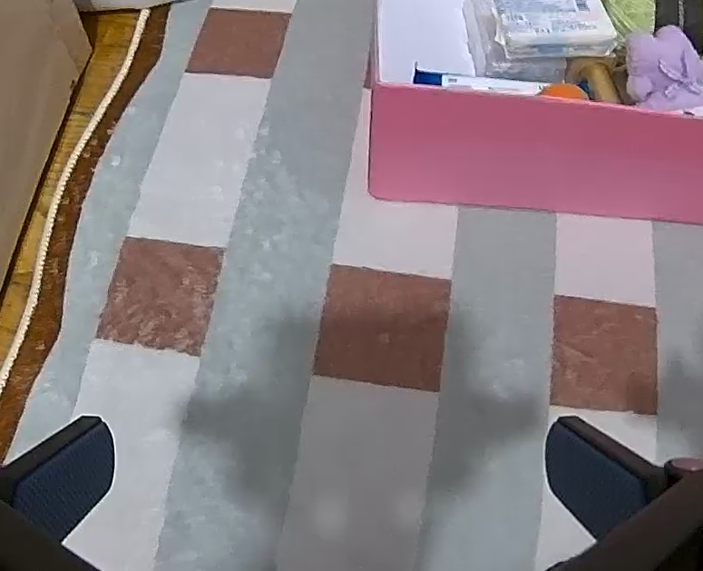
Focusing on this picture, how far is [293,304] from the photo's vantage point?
1.241 ft

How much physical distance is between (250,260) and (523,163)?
16.4cm

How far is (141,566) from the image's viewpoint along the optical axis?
0.317 m

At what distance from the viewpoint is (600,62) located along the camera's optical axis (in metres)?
0.420

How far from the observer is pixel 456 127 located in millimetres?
333

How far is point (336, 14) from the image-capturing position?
1.541ft

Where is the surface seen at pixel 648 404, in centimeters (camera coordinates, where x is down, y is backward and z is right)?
(6.8, -35.7, 16.9)

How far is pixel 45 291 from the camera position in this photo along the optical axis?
378mm

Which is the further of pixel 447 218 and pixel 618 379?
pixel 447 218

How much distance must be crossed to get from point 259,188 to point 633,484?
0.335 m

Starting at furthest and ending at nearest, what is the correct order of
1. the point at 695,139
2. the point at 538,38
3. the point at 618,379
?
1. the point at 538,38
2. the point at 618,379
3. the point at 695,139

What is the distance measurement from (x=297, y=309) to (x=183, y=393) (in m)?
0.078

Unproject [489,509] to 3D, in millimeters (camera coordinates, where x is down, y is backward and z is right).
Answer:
(116, -334, 72)

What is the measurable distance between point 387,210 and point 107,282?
17.2 centimetres

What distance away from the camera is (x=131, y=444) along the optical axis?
0.344 m

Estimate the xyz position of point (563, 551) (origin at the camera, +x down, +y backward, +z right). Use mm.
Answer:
(139, -324, 112)

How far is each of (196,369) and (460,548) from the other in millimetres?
170

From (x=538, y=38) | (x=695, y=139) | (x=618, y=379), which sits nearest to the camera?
(x=695, y=139)

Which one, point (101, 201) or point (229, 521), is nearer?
point (229, 521)

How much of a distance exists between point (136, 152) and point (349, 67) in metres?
0.156

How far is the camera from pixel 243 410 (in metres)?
0.353

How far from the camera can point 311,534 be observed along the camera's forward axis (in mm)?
327

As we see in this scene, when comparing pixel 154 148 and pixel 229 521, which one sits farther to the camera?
pixel 154 148
